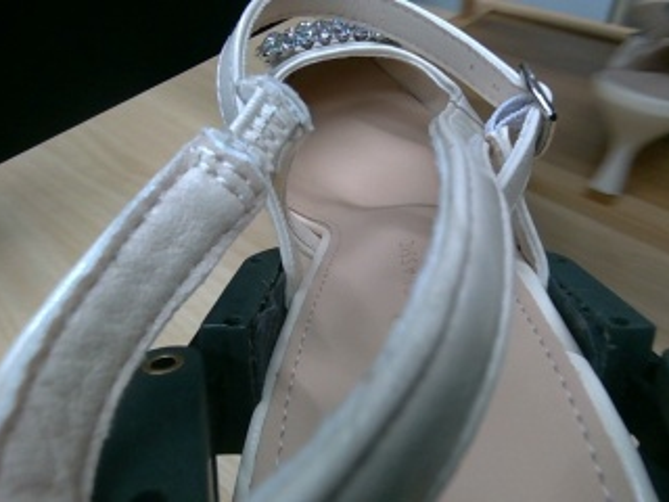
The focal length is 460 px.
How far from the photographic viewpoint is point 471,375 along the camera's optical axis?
6.7 cm

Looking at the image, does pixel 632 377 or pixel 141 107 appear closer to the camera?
pixel 632 377

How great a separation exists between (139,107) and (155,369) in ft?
1.228

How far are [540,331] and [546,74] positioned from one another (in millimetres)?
335

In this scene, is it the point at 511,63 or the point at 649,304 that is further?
the point at 511,63

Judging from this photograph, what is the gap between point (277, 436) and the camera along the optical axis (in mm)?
68

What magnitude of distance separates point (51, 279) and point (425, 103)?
23.7 cm

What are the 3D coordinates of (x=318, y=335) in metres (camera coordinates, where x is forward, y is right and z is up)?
(0.083, -0.003, -0.015)

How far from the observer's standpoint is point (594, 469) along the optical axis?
5.9 cm

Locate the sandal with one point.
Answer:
(381, 272)

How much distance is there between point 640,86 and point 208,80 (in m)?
0.337

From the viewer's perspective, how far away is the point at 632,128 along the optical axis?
204mm

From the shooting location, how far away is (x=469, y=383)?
6.6 centimetres

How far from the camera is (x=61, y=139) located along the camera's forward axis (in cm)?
37.0

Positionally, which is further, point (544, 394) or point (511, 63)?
point (511, 63)

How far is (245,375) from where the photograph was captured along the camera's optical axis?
7.4 cm

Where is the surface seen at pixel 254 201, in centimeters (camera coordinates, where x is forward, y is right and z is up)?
(6.4, -1.1, 0.7)

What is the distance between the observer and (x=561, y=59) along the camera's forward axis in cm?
35.7
